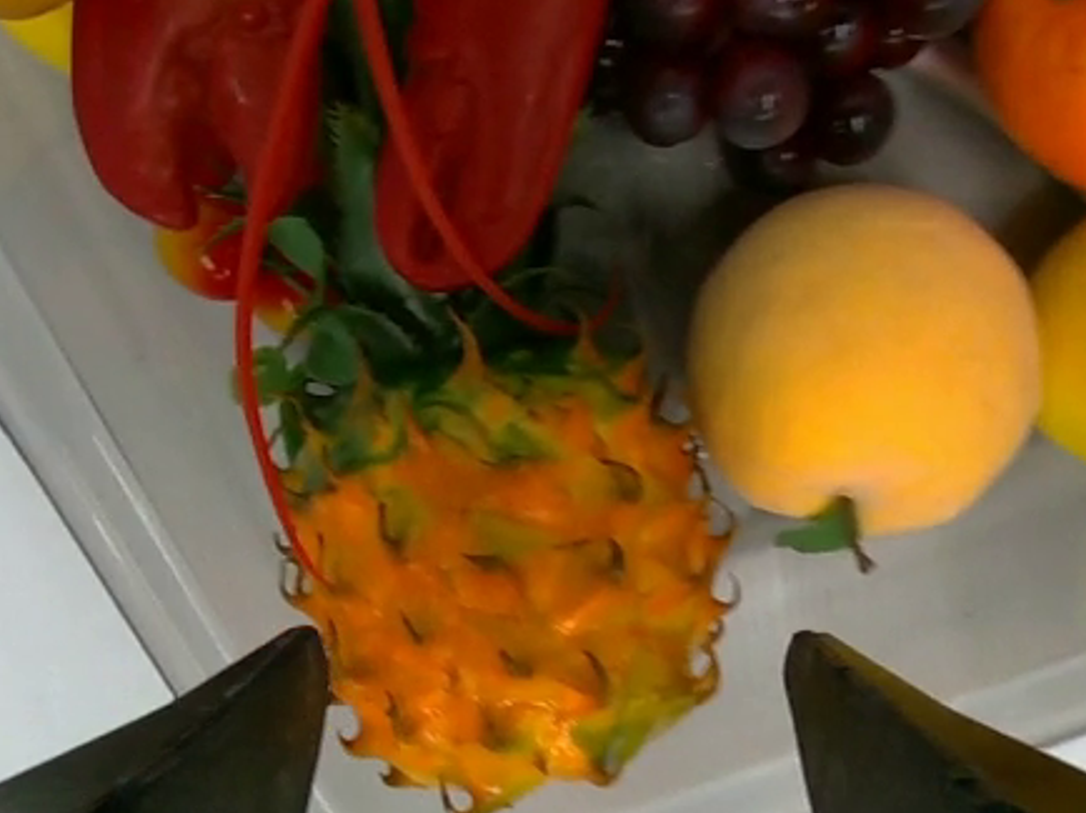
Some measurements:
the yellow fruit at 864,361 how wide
73mm
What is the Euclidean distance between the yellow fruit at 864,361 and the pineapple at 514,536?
78mm
